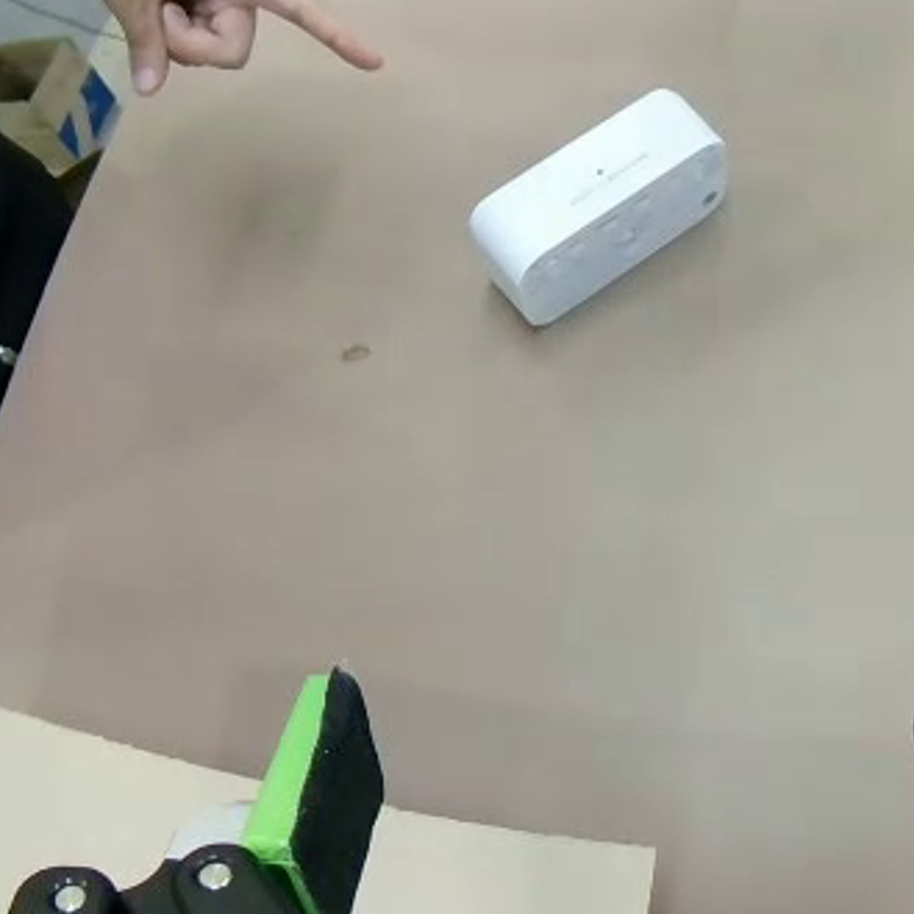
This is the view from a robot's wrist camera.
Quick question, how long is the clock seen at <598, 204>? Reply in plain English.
The longest visible dimension of the clock seen at <598, 204> is 137 millimetres.

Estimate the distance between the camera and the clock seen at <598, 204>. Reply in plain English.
The image puts the clock seen at <598, 204> at a depth of 491 millimetres.

